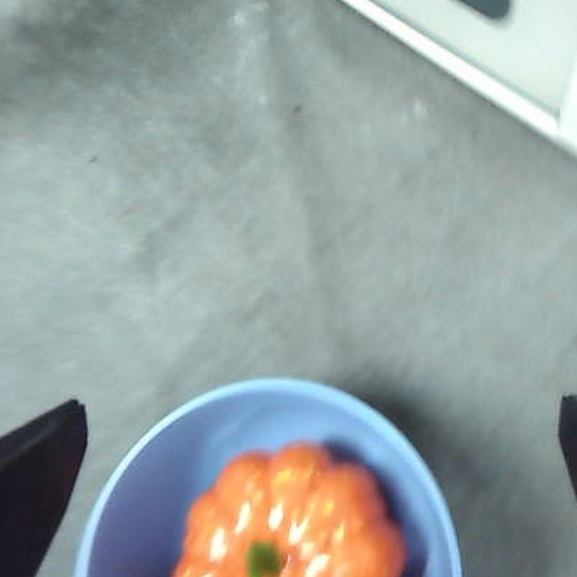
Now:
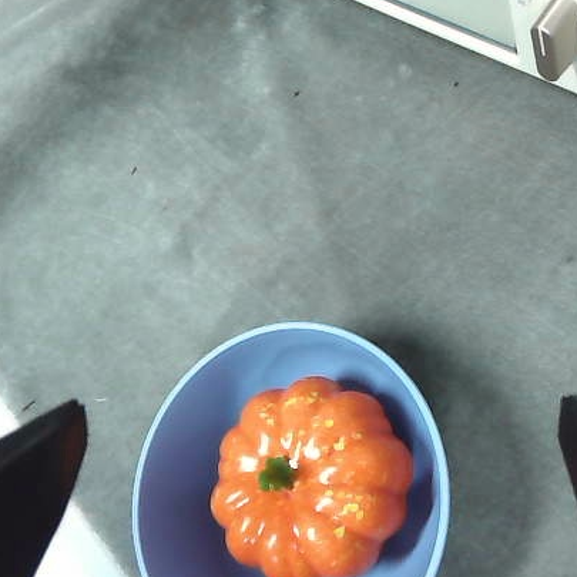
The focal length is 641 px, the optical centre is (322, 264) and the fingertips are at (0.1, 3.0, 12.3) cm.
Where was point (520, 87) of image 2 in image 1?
[542, 150]
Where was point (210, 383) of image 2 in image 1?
[176, 439]
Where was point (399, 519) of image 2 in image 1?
out of view
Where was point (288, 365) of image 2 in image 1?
[270, 421]
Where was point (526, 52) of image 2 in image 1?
[571, 120]
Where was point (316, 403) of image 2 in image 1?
[313, 479]
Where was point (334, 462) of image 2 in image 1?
[330, 550]
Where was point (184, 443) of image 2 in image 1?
[142, 507]
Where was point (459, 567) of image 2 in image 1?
out of view
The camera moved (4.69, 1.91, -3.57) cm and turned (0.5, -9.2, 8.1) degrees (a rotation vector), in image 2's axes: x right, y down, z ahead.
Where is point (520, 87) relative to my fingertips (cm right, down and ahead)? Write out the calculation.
Match in image 1: (542, 150)
Lens distortion: small
Without the rotation = (542, 150) rotated by (-0.5, 9.2, -8.1) degrees = (644, 109)
Disparity in x = 644 - 520 = 124 px
Pixels from centre = 644 - 322 = 322 px
Depth = (focal length · move right - pixels from centre · move ahead) / disparity = (641 · 4.69 - 322 · (-3.57)) / 124 = (3006.29 - (-1149.54)) / 124 = 4155.83 / 124 = 33.5 cm
Right of the camera = (x - centre x) · depth / focal length = (520 - 322) · 33.5 / 641 = 10.3 cm
Down from the camera = (y - centre y) · depth / focal length = (87 - 264) · 33.5 / 641 = -9.3 cm
Offset = (right, down, depth) - fingertips = (10.3, -9.3, 33.5) - (0.1, 3.0, 12.3) = (10.2, -12.3, 21.2) cm
Between the fingers? no
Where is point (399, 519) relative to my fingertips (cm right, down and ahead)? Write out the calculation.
Match in image 1: out of view, so can't triangulate
Depth by eye ≈ 24.5 cm
Right of the camera = (x - centre x) · depth / focal length = (399 - 322) · 24.5 / 641 = 2.9 cm
Down from the camera = (y - centre y) · depth / focal length = (519 - 264) · 24.5 / 641 = 9.7 cm
Offset = (right, down, depth) - fingertips = (2.9, 9.7, 24.5) - (0.1, 3.0, 12.3) = (2.8, 6.7, 12.2) cm
Between the fingers? no
